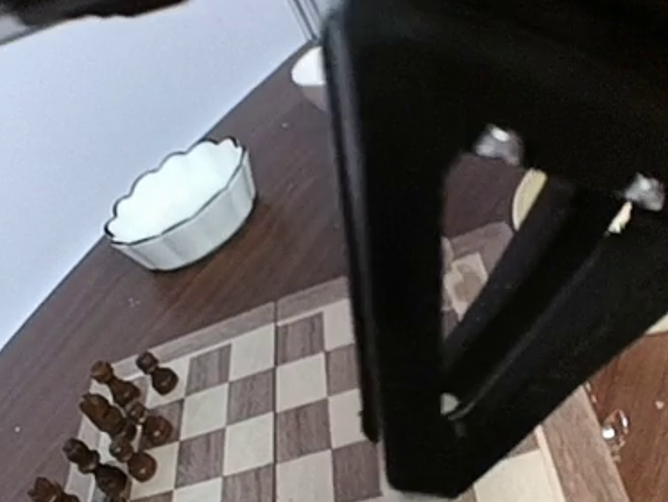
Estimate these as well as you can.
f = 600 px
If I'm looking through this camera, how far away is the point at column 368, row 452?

255 millimeters

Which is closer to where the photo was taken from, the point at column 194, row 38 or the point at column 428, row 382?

The point at column 428, row 382

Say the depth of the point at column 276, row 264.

435 millimeters

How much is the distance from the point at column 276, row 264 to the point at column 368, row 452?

204 millimeters

